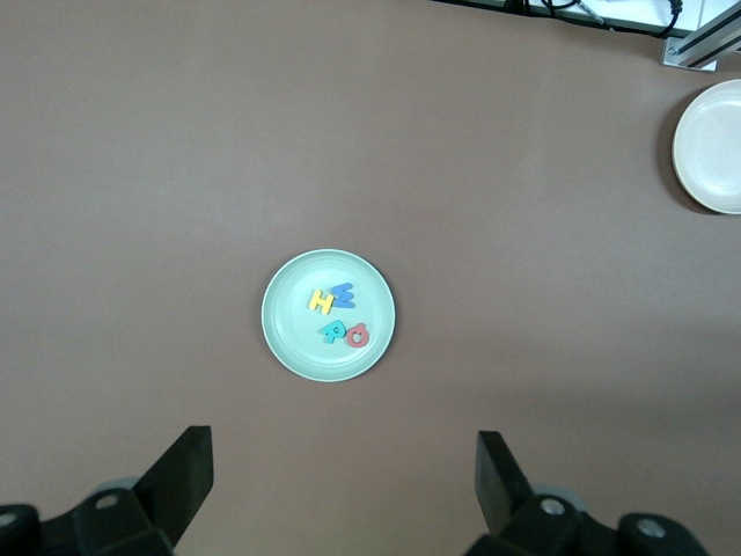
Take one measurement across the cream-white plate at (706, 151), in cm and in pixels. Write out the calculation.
Real size ≈ 17.2 cm
Opposite edges: (706, 89), (706, 206)
Size in pixels = 206 - 89 = 117 px
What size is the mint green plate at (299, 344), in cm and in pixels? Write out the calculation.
Real size ≈ 19.9 cm
Opposite edges: (328, 249), (328, 381)
Size in pixels = 381 - 249 = 132 px
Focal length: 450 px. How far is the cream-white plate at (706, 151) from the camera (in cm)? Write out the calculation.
Distance from the camera = focal length * real size / size in pixels = 450 * 17.2 / 117 = 66.2 cm
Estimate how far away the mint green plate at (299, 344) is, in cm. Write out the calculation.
Distance from the camera = focal length * real size / size in pixels = 450 * 19.9 / 132 = 67.8 cm
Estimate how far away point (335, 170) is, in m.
0.681
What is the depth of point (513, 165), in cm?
68.7
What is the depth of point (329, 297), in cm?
68.3
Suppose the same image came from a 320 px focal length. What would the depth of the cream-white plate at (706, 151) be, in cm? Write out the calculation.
Distance from the camera = focal length * real size / size in pixels = 320 * 17.2 / 117 = 47.0 cm
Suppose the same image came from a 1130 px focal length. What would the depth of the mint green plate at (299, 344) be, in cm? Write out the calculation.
Distance from the camera = focal length * real size / size in pixels = 1130 * 19.9 / 132 = 170.4 cm
